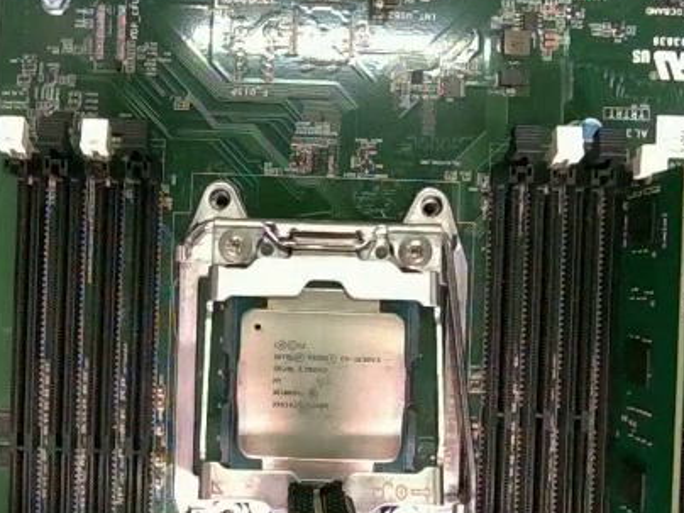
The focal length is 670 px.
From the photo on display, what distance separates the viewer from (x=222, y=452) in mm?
173

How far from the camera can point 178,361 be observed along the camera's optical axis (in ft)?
0.575

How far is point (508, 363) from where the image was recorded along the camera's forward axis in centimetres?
18.2

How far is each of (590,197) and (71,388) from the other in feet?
0.479

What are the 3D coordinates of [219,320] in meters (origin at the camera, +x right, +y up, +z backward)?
(-0.032, -0.017, -0.175)

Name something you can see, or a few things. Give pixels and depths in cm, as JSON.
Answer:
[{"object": "cpu", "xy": [315, 373], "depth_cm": 17.2}]

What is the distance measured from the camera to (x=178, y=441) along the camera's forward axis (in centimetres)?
17.5

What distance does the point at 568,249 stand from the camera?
18.3 cm

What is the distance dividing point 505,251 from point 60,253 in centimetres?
11.8

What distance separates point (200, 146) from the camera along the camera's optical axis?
0.180 meters

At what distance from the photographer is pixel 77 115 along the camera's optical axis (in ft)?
0.582

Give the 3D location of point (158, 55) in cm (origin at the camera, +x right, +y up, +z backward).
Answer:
(-5.0, 5.4, -18.0)

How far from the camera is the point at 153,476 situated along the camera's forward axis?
174 millimetres

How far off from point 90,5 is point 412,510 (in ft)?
0.526

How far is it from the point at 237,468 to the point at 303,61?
0.359 feet
